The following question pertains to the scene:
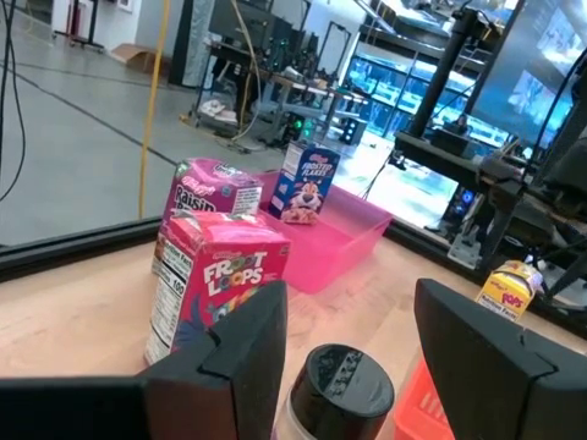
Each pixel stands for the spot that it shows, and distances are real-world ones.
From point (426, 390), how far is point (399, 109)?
179.02 inches

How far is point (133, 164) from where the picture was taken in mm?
2981

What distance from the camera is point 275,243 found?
0.268 meters

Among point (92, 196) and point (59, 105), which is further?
point (59, 105)

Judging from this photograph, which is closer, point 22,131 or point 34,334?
point 34,334

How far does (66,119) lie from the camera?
3388 millimetres

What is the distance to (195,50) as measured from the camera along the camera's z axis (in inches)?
216.12

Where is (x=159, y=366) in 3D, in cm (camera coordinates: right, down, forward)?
(-2.1, 2.3, 6.3)

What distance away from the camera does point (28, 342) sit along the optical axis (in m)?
0.277

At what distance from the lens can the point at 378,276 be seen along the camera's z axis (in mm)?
564

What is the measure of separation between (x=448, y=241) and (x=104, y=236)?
623mm

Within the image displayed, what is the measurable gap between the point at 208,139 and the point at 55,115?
4.640 ft

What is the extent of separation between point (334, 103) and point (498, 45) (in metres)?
3.739

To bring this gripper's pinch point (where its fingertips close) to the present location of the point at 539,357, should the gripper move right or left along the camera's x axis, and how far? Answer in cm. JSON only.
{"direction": "right", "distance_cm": 2.5}

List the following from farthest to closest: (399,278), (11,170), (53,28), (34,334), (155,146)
(53,28) → (155,146) → (11,170) → (399,278) → (34,334)

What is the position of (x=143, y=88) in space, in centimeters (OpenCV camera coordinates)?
(-197.2, -173.7, 532.4)

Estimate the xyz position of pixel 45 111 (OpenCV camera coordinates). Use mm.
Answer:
(-2055, -900, 3371)

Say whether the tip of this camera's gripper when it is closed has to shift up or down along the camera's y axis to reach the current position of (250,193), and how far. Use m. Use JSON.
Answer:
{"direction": "up", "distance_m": 0.043}

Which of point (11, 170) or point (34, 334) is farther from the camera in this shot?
point (11, 170)

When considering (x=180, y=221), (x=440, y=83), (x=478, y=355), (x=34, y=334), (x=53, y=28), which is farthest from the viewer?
(x=53, y=28)

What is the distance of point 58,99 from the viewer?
380.6 centimetres

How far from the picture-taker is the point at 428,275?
62.6cm

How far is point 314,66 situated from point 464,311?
4838 mm

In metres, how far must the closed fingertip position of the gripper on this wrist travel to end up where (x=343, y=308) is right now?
0.356

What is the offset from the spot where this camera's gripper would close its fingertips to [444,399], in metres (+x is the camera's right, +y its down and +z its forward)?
(0.018, 0.019, -0.023)

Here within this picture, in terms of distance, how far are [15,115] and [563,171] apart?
3641mm

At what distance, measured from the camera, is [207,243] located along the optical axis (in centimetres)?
23.3
